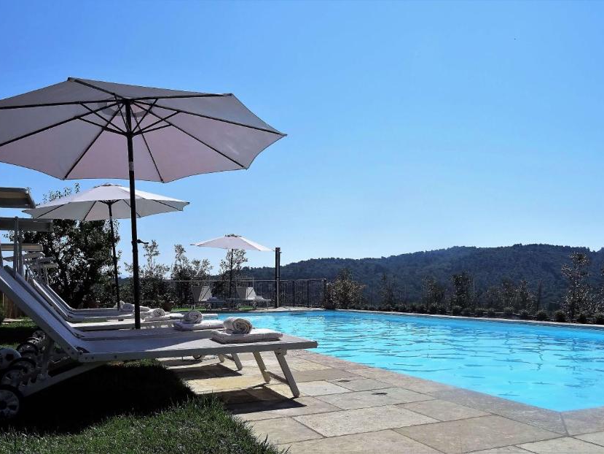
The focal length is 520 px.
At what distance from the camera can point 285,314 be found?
17.1 metres

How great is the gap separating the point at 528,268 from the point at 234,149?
29.4m

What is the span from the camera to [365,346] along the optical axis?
10.0 m

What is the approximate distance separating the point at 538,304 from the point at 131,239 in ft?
44.0

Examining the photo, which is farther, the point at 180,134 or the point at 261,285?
the point at 261,285

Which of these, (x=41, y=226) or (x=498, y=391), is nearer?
(x=41, y=226)

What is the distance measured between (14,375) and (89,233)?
1092cm

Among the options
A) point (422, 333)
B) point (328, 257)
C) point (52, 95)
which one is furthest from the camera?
point (328, 257)

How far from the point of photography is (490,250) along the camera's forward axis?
3547 cm

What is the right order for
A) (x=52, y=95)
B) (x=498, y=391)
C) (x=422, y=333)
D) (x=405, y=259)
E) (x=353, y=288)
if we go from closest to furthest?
(x=52, y=95), (x=498, y=391), (x=422, y=333), (x=353, y=288), (x=405, y=259)

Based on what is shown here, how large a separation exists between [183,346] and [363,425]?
142 cm

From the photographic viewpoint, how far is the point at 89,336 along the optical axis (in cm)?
420

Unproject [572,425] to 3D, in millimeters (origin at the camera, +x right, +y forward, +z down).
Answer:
(1666, 3286, 1225)

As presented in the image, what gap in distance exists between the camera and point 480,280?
1893cm

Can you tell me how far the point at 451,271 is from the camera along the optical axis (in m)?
33.9

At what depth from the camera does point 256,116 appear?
14.7ft

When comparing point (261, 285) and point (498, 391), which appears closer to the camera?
point (498, 391)

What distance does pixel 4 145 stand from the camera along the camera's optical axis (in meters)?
5.21

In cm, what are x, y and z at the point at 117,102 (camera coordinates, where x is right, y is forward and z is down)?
(-170, 474, -115)

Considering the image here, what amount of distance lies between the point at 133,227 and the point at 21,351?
5.62 ft

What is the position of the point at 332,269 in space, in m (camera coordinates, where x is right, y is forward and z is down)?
(2.04, 35.11, 2.86)

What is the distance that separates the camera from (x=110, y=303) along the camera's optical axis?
14644 mm

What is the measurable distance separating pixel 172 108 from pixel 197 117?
0.96 m
